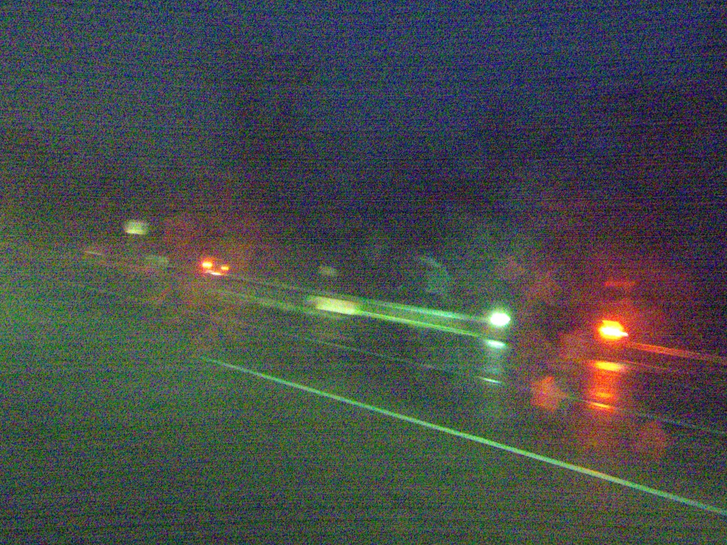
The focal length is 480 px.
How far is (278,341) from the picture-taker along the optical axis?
10.4 m

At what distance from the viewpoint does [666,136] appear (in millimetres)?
1459

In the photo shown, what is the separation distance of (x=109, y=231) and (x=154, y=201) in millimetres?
2877

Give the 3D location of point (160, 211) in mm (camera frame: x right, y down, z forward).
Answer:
(-11582, -3368, 27874)

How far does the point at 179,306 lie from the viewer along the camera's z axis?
1363 centimetres

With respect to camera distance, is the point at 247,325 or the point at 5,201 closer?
the point at 247,325

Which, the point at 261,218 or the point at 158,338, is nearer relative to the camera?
the point at 158,338

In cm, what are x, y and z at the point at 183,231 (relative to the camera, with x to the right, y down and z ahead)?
(-1052, -227, 2842)

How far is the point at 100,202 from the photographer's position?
86.7ft

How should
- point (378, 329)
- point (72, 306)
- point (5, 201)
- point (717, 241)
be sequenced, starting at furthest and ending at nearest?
point (5, 201) > point (378, 329) > point (72, 306) > point (717, 241)

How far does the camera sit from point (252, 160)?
52532 mm

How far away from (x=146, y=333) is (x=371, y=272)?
8.01 metres

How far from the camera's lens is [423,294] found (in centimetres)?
4247

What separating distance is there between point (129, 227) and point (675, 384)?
26360 mm

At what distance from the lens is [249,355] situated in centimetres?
826

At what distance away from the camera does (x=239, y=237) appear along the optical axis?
54.3m

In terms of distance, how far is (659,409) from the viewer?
25.5ft

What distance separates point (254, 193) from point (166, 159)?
27.1 metres

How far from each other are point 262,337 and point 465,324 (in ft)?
65.7

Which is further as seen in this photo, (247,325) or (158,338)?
(247,325)

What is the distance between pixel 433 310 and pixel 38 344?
2476 centimetres

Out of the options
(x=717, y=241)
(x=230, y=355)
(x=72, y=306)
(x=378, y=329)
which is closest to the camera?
(x=717, y=241)

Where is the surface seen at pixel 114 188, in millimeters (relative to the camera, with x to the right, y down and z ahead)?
(-13624, -4401, 26696)
